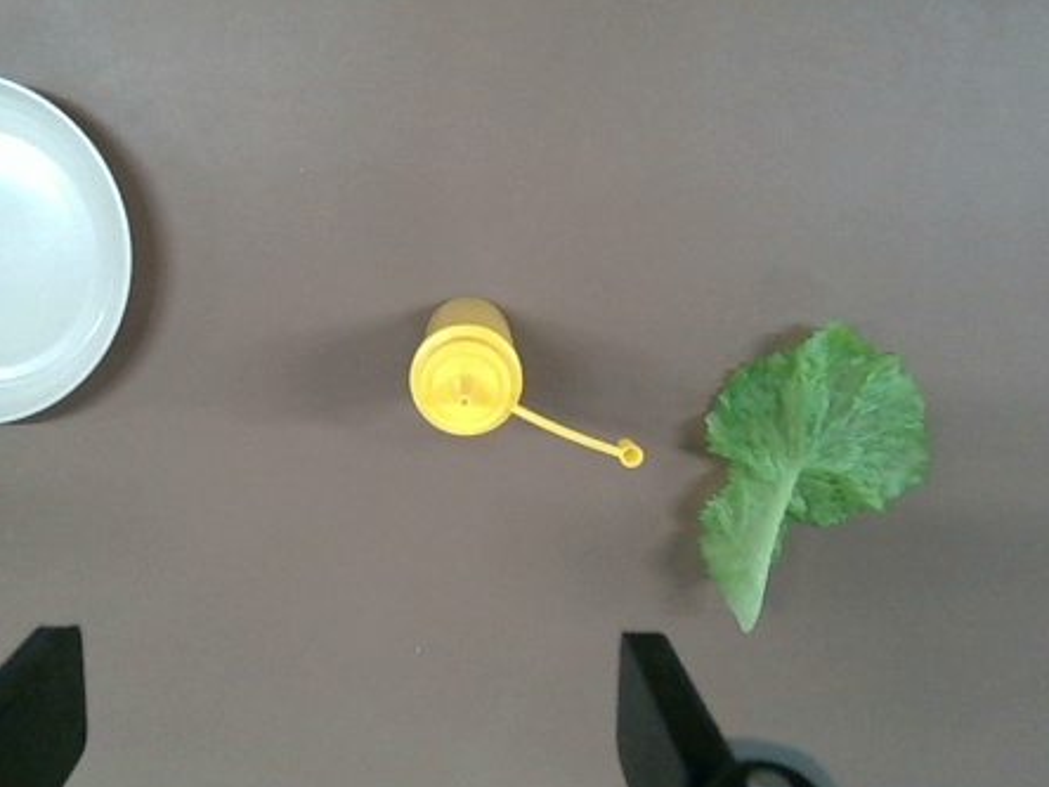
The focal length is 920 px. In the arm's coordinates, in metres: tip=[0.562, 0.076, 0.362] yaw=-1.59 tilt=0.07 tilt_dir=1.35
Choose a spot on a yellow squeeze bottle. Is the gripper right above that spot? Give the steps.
Yellow squeeze bottle: at (464, 374)
Spot straight below the gripper: (424, 412)
Error right in the image ≈ 0.017 m
Error up in the image ≈ 0.016 m
Image right, in the arm's axes = (cos(yaw), sin(yaw)) = (cos(-1.59), sin(-1.59)) = (-0.019, -1.000)
Image up, in the arm's axes = (-sin(yaw), cos(yaw)) = (1.000, -0.019)
Move = error right × image right + error up × image up = 0.017 × (-0.019, -1.000) + 0.016 × (1.000, -0.019) = (0.016, -0.017) m
New position = tip + move = (0.562, 0.076) + (0.016, -0.017) = (0.578, 0.059) m
Distance to move = √(0.016² + (-0.017)²) = 0.023 m
Lined up (within 0.02 m)? 0.023 ≥ 0.02, so no
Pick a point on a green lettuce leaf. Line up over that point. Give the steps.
Green lettuce leaf: at (816, 424)
Spot straight below the gripper: (424, 412)
Error right in the image ≈ 0.206 m
Error up in the image ≈ -0.034 m
Image right, in the arm's axes = (cos(yaw), sin(yaw)) = (cos(-1.59), sin(-1.59)) = (-0.019, -1.000)
Image up, in the arm's axes = (-sin(yaw), cos(yaw)) = (1.000, -0.019)
Move = error right × image right + error up × image up = 0.206 × (-0.019, -1.000) + (-0.034) × (1.000, -0.019) = (-0.038, -0.205) m
New position = tip + move = (0.562, 0.076) + (-0.038, -0.205) = (0.524, -0.129) m
Distance to move = √((-0.038)² + (-0.205)²) = 0.208 m
Lined up before moving (within 0.02 m)? 0.208 ≥ 0.02, so no
